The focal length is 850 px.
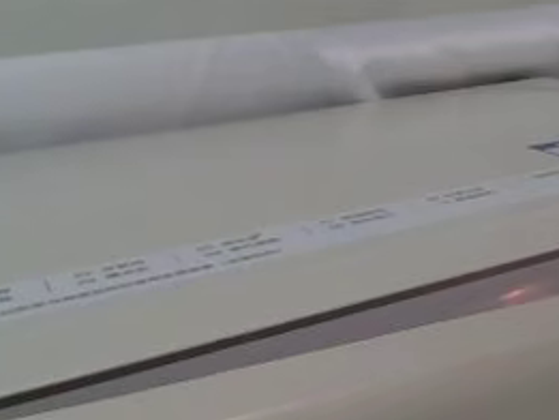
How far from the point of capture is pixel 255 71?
0.478 metres

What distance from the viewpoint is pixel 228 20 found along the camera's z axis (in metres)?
0.577

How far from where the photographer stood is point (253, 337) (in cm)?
19.2

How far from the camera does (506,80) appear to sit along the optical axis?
533mm

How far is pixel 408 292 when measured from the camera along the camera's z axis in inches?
8.04

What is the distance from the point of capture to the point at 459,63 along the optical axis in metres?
0.515

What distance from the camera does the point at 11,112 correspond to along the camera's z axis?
17.42 inches

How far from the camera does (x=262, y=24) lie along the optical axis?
1.921ft
